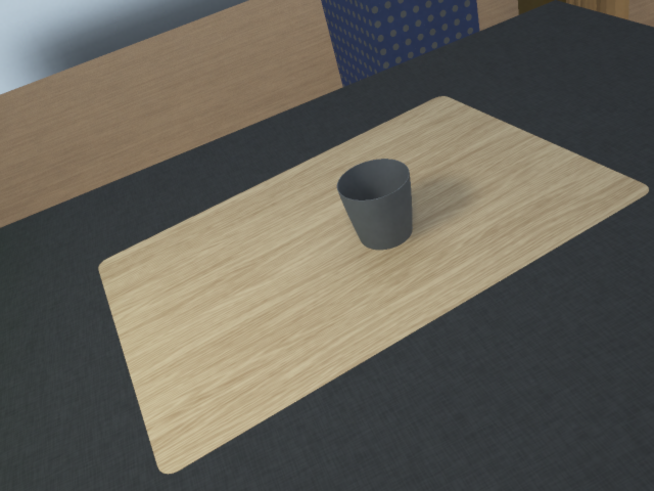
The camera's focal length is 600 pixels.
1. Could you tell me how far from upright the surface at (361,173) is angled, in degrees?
5 deg
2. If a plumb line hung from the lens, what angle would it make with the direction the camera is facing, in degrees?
53 deg
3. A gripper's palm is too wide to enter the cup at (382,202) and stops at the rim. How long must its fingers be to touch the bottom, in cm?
7.8cm
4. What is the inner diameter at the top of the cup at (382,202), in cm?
8.9cm
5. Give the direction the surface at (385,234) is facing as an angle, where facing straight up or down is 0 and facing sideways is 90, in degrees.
82 deg
